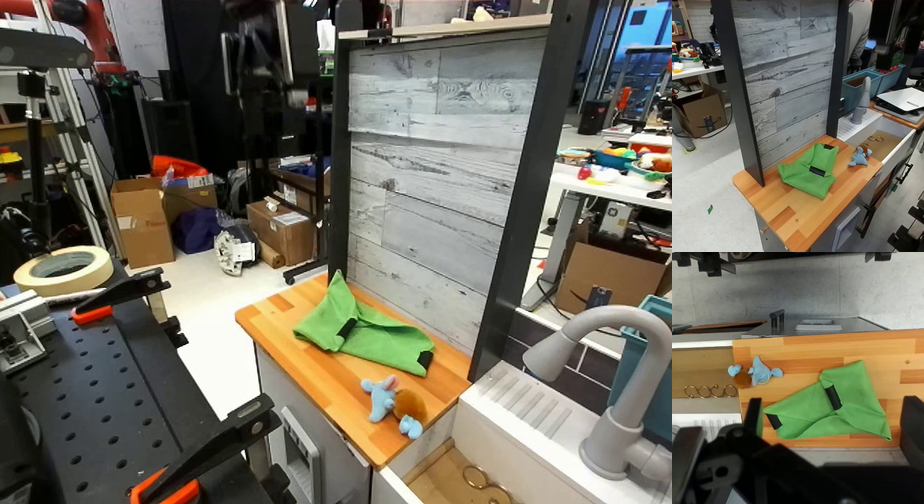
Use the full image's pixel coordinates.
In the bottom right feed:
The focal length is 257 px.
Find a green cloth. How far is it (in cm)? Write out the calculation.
Position in the image: (857, 388)
Edge pixels: (773, 428), (877, 400)
Span in pixels = √((877 − 773)² + (428 − 400)²) = 108 px
Real span ≈ 23.4 cm
Depth = focal length × real span / span in pixels = 257 × 23.4 / 108 = 55.7 cm
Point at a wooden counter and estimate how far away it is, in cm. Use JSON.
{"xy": [893, 345], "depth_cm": 50.2}
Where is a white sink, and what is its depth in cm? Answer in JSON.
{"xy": [672, 407], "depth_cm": 65.0}
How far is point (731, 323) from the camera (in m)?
1.056
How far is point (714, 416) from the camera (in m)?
0.598
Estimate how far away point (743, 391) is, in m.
0.572
